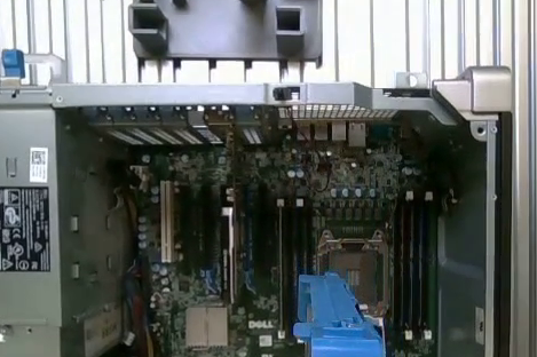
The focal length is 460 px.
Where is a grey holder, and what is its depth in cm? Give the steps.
Pixel: (245, 10)
Edge pixels: (129, 10), (321, 10)
Apparent size = 321 − 129 = 192 px
Actual size ≈ 19.9 cm
Distance = focal length × actual size / apparent size = 460 × 19.9 / 192 = 47.7 cm
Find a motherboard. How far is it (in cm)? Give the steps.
Pixel: (362, 220)
Edge pixels: (147, 271), (434, 256)
Apparent size = √((434 − 147)² + (271 − 256)²) = 287 px
Actual size ≈ 31.0 cm
Distance = focal length × actual size / apparent size = 460 × 31.0 / 287 = 49.7 cm
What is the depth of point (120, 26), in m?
0.492
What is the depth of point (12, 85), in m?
0.335
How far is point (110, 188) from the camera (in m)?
0.433
